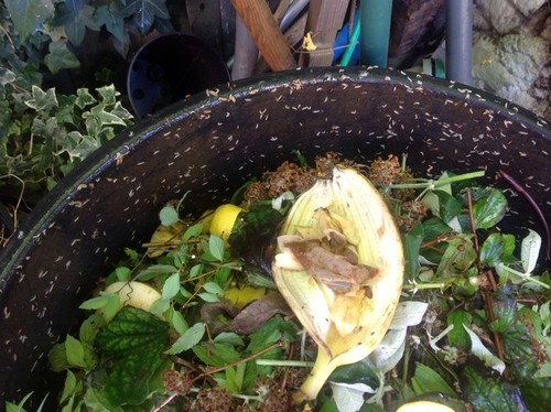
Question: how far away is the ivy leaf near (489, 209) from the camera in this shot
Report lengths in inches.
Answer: roughly 34.8 in

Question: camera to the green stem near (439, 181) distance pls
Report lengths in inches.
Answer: roughly 34.8 in

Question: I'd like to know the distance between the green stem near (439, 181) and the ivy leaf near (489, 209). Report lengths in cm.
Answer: roughly 5.3 cm

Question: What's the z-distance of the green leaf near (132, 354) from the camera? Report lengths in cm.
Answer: roughly 83.2 cm

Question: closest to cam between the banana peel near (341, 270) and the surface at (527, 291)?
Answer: the banana peel near (341, 270)

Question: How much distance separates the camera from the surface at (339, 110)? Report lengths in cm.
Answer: roughly 86.0 cm

